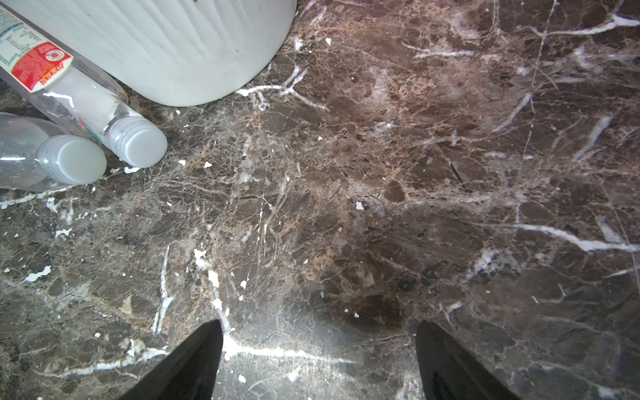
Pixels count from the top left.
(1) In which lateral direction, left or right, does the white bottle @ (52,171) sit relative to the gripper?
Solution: left
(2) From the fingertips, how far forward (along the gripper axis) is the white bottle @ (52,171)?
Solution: approximately 12.5 cm
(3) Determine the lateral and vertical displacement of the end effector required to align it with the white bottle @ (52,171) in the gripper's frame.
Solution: 22.4 cm left / 2.7 cm up
